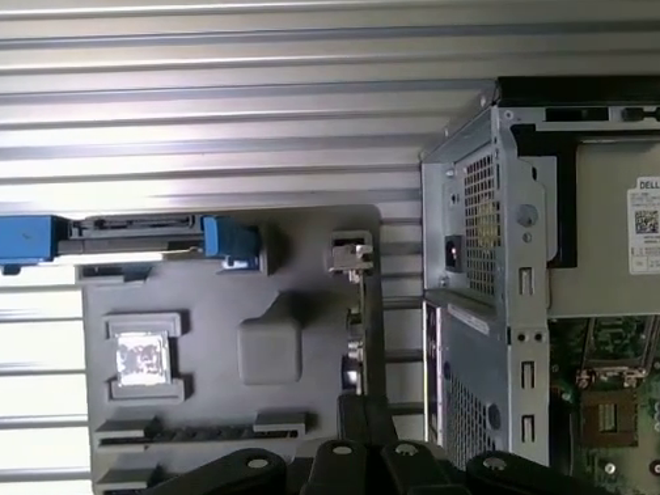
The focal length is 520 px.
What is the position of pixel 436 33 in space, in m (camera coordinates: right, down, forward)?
(0.078, -0.157, 0.379)

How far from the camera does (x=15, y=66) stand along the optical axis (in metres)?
0.375

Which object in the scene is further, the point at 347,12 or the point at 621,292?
the point at 347,12

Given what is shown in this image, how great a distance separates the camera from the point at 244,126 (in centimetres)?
37.8

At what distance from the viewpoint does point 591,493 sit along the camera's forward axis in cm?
9.4

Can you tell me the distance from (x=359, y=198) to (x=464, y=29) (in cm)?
14.6

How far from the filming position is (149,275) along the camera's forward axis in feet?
1.207

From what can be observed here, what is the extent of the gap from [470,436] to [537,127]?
155mm

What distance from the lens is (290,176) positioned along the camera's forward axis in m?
0.378

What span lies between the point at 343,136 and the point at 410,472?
303 mm

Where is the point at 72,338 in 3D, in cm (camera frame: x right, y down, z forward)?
(-18.9, 6.7, 37.5)

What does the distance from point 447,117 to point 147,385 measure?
28.8cm

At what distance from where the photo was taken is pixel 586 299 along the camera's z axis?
22.5 centimetres

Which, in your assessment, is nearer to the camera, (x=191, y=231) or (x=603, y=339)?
(x=191, y=231)

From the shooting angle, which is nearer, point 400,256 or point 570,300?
point 570,300

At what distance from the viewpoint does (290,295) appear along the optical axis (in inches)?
14.43

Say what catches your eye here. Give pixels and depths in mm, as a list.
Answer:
- ram [202, 430]: 366 mm

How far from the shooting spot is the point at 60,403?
0.376 metres
